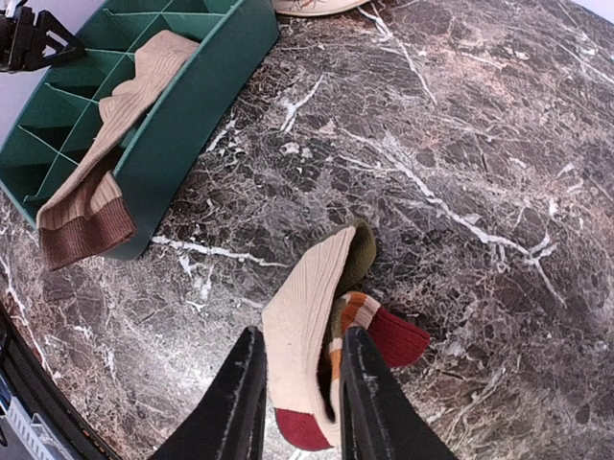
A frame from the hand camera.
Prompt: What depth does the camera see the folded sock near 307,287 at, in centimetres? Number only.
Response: 19.9

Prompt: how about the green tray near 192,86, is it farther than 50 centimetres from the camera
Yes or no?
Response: no

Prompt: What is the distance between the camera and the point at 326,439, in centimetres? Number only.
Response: 19.2

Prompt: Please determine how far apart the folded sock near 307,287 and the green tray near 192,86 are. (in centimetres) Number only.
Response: 17.4

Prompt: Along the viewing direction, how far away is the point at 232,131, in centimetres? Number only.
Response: 28.8

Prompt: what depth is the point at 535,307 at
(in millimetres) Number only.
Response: 194

